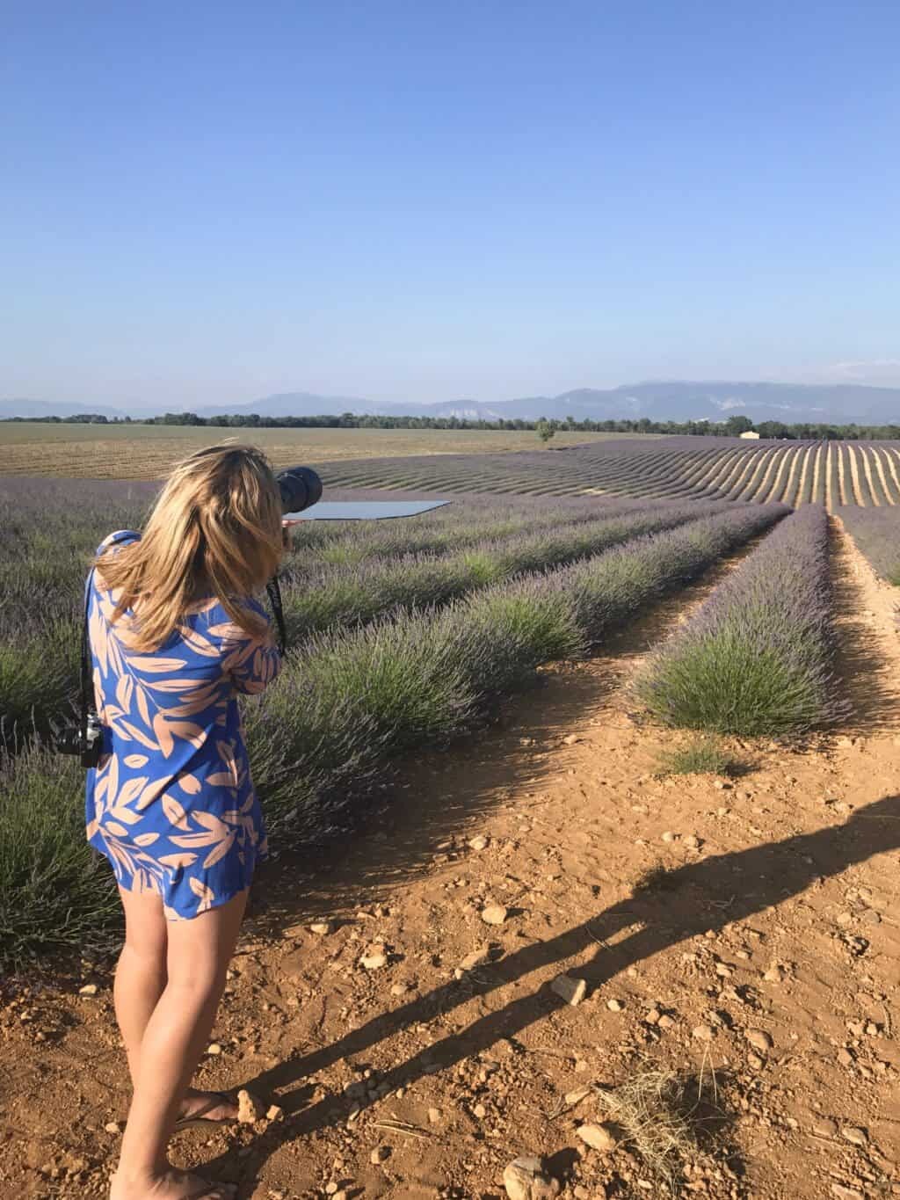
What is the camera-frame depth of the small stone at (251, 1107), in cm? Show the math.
Opposite edges: (246, 1089), (246, 1124)
Physical span across the view ≈ 8.2 cm
Span in the image = 1124 - 1089 = 35 px
Focal length ≈ 800 px
Depth = focal length * physical span / span in the image = 800 * 8.2 / 35 = 187.4 cm
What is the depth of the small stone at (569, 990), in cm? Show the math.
Opposite edges: (550, 988), (587, 988)
Physical span across the view ≈ 11.0 cm
Span in the image = 587 - 550 = 37 px
Depth = focal length * physical span / span in the image = 800 * 11.0 / 37 = 237.8 cm
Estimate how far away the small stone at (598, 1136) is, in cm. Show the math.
Opposite edges: (578, 1126), (614, 1150)
Physical span across the view ≈ 9.7 cm
Span in the image = sqrt((614 - 578)^2 + (1150 - 1126)^2) = 43 px
Depth = focal length * physical span / span in the image = 800 * 9.7 / 43 = 180.5 cm
